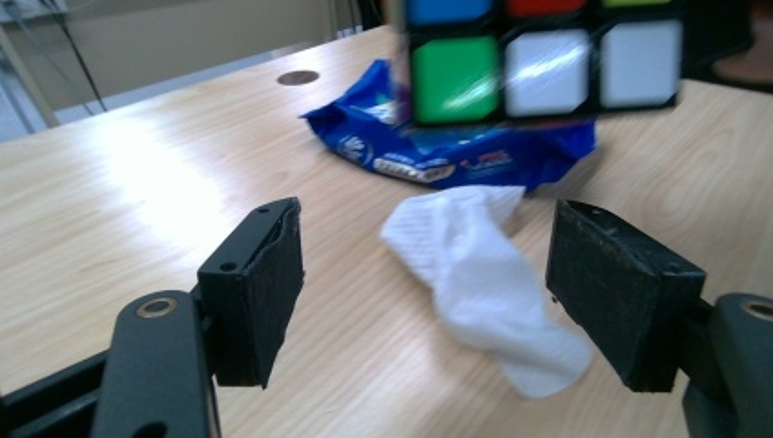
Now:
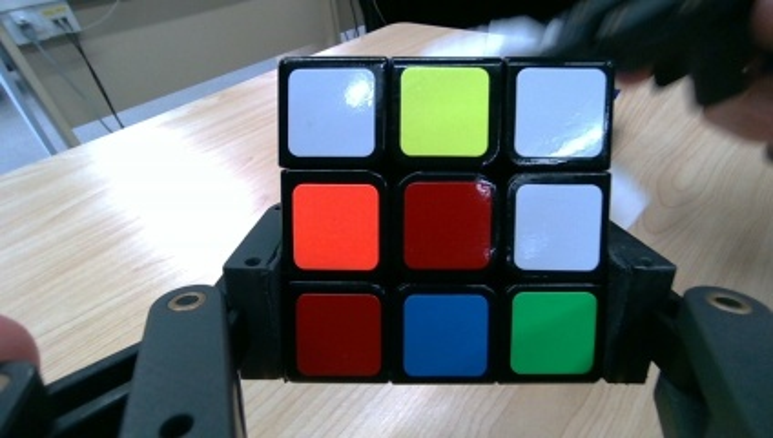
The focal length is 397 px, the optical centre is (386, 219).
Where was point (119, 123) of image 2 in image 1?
[103, 107]
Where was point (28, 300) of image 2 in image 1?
out of view
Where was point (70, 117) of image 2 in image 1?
[52, 100]
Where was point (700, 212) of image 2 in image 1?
[686, 238]
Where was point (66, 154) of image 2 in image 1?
[28, 139]
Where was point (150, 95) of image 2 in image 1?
[138, 83]
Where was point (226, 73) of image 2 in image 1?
[219, 65]
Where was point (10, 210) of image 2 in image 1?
out of view
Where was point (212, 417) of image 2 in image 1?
on the gripper
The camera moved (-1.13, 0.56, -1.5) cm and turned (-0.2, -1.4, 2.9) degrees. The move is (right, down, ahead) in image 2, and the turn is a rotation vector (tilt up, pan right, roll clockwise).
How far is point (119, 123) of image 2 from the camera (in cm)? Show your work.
In image 1: (103, 107)
Lens distortion: small
With the camera's turn undone = (103, 107) rotated by (0.2, 1.4, -2.9) degrees = (112, 121)
Shift in x = 112 − 119 = -7 px, too small to triangulate
Depth by eye ≈ 134.8 cm
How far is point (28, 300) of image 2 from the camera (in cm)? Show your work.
In image 1: out of view, so can't triangulate
Depth by eye ≈ 23.6 cm
